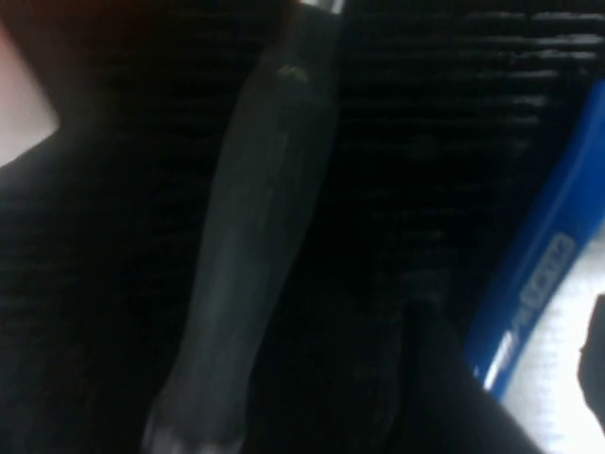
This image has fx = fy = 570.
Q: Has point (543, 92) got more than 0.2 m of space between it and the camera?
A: no
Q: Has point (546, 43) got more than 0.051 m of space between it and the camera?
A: yes
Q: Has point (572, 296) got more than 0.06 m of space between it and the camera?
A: yes
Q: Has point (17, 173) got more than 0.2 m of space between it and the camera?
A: no
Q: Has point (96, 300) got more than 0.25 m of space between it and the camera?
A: no
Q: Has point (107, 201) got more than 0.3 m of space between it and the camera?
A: no
